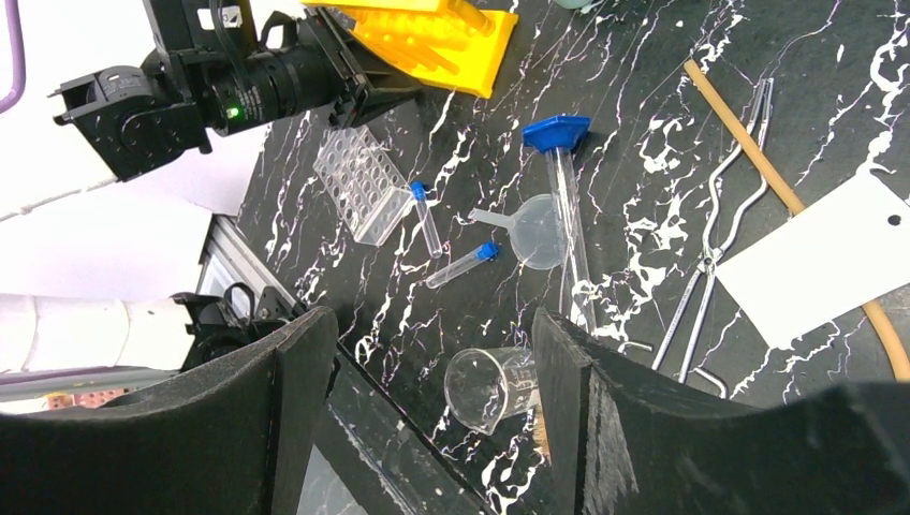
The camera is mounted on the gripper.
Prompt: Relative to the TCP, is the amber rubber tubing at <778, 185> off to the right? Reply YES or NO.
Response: YES

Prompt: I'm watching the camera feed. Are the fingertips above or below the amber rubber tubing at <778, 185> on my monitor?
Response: Below

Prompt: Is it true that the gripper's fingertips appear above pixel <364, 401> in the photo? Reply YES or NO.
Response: YES

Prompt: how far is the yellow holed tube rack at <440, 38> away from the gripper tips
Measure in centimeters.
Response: Approximately 37.3 centimeters

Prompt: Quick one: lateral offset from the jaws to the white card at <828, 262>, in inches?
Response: 8.7 inches right

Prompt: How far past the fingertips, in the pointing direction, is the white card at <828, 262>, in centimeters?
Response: Approximately 8.3 centimeters

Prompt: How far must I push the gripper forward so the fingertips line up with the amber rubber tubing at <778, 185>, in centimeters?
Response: Approximately 13.2 centimeters

